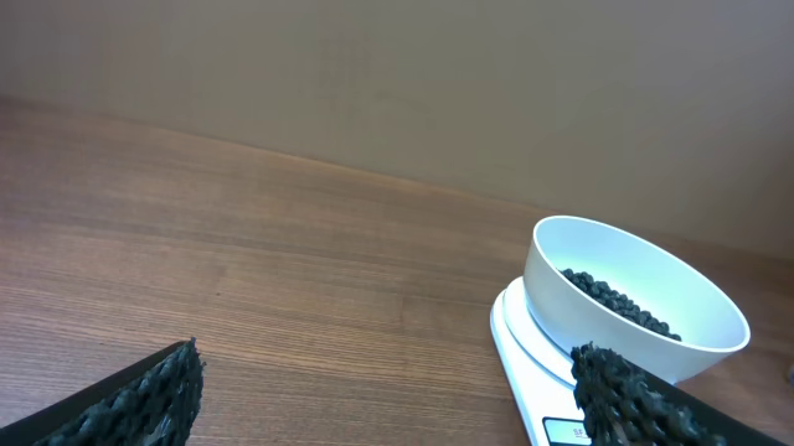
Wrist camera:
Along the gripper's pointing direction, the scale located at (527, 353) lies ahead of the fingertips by 17 cm.
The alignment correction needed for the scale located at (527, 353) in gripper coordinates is 10 cm to the right and 16 cm down.
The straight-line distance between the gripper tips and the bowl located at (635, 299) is 38 cm.
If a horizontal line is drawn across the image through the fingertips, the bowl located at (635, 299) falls above it.
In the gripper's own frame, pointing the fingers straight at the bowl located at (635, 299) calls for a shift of 23 cm to the right and 16 cm down.
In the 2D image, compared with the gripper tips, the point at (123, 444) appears lower.
